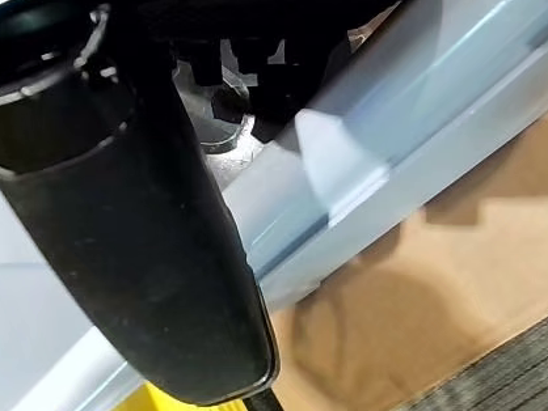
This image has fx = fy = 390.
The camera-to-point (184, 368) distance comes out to 3.2 inches.
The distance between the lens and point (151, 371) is 3.1 inches.
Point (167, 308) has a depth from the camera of 2.7 inches.
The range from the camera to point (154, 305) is 2.7 inches.
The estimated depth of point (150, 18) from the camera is 2.3 inches.
